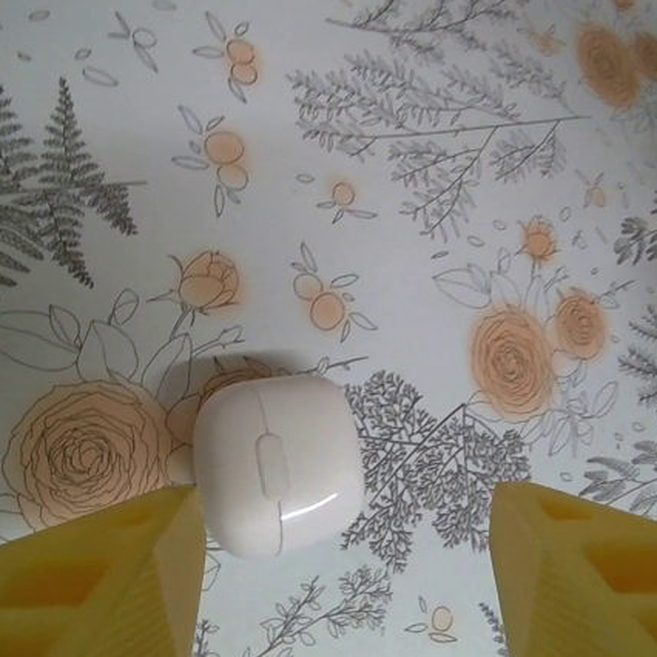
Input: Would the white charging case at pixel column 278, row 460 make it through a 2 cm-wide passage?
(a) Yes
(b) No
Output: b
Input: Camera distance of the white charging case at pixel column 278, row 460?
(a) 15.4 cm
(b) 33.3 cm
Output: a
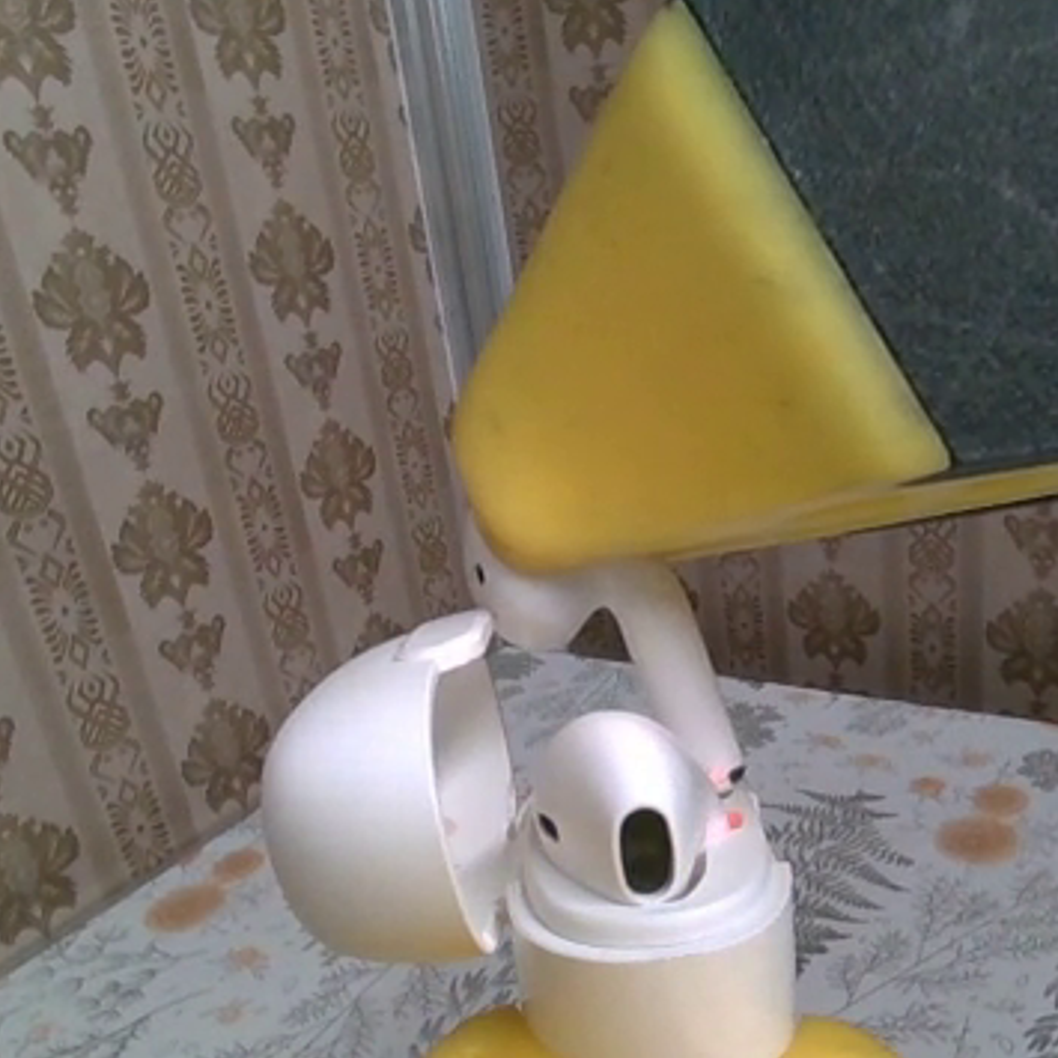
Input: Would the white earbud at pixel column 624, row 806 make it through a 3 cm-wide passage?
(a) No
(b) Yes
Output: b
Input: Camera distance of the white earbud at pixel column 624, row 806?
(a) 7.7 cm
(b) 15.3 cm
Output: a
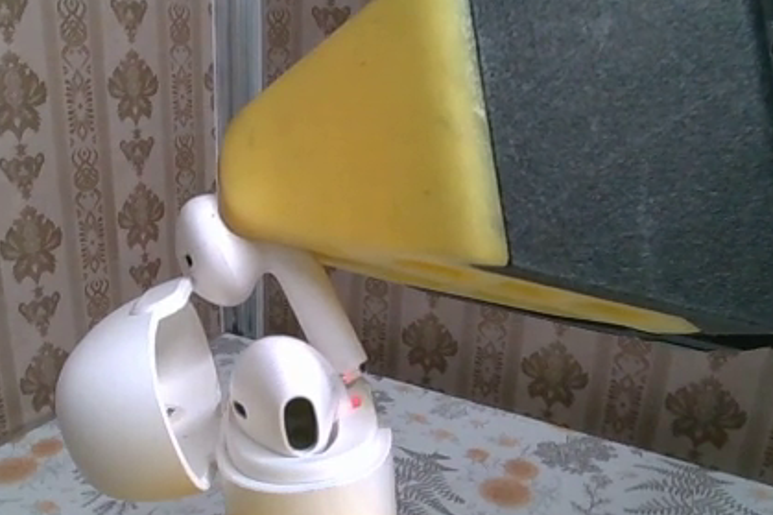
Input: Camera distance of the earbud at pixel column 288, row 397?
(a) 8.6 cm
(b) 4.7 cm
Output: a
